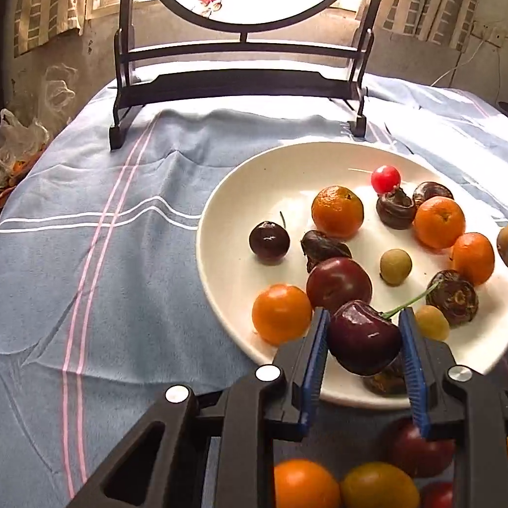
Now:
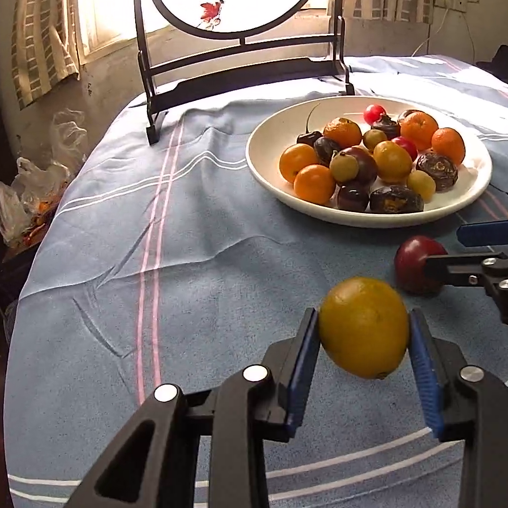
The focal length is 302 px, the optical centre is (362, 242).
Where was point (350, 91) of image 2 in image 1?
[361, 127]
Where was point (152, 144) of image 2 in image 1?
[112, 151]
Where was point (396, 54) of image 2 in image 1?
[420, 80]
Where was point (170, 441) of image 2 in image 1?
on the gripper
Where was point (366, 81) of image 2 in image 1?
[381, 112]
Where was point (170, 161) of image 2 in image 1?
[120, 191]
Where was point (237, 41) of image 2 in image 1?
[237, 37]
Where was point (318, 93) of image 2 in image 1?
[322, 119]
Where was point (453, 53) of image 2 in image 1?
[479, 89]
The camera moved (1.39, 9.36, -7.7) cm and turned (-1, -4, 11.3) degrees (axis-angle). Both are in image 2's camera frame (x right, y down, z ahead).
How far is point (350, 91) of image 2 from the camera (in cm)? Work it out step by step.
Match in image 1: (361, 127)
Lens distortion: too large to triangulate
Estimated depth ~ 48.3 cm
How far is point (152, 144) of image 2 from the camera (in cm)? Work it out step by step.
Match in image 1: (112, 151)
Lens distortion: too large to triangulate
Estimated depth ~ 36.4 cm
